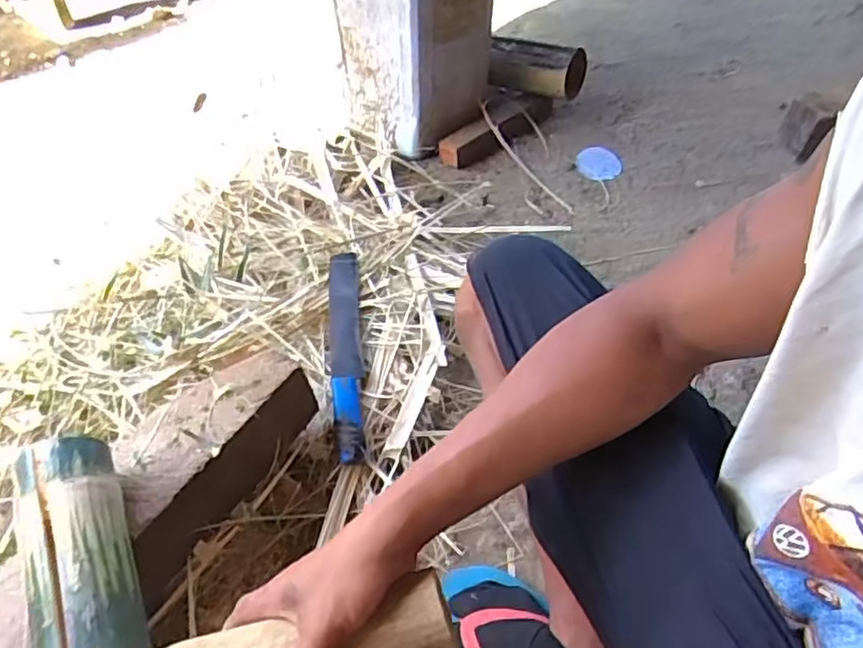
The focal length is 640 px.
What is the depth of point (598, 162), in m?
1.308
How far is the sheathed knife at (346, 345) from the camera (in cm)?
91.3
